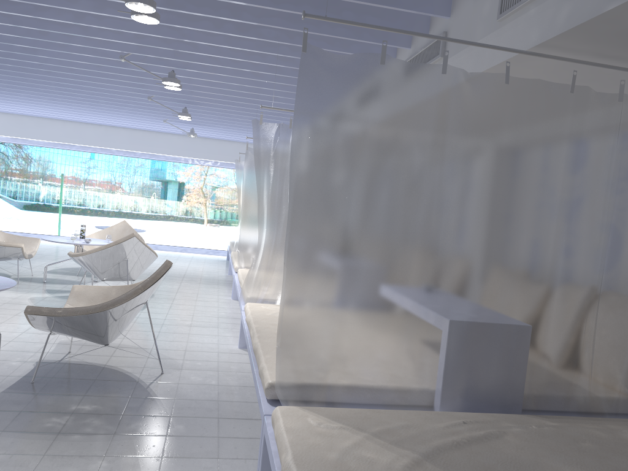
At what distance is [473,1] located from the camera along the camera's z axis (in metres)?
3.06

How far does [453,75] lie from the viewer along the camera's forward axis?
2352mm

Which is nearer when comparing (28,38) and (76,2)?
(76,2)

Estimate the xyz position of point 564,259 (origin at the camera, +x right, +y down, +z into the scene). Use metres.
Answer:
(1.15, 0.11, 2.49)

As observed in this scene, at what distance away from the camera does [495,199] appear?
2.40 meters

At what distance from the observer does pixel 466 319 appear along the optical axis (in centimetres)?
242

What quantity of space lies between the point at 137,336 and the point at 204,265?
530cm

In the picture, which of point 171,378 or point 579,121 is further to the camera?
point 171,378

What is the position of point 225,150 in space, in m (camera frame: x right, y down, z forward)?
(-1.85, -1.79, 11.44)

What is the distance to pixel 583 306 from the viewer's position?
2513mm

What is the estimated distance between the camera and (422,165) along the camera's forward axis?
235cm

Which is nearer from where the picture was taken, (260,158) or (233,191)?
(260,158)

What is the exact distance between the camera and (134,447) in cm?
253

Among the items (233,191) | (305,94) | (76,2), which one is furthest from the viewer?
(233,191)

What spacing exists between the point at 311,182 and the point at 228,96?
5.03 meters

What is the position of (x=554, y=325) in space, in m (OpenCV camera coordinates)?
(1.11, 0.42, 2.51)

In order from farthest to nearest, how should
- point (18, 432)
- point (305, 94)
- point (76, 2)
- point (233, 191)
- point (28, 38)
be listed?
1. point (233, 191)
2. point (28, 38)
3. point (76, 2)
4. point (18, 432)
5. point (305, 94)

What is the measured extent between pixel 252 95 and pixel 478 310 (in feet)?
16.1

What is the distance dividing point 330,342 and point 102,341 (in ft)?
5.66

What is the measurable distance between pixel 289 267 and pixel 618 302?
62.3 inches

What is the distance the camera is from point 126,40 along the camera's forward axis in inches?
185

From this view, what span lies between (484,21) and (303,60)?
124 cm

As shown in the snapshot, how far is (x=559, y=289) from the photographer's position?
2.50 m
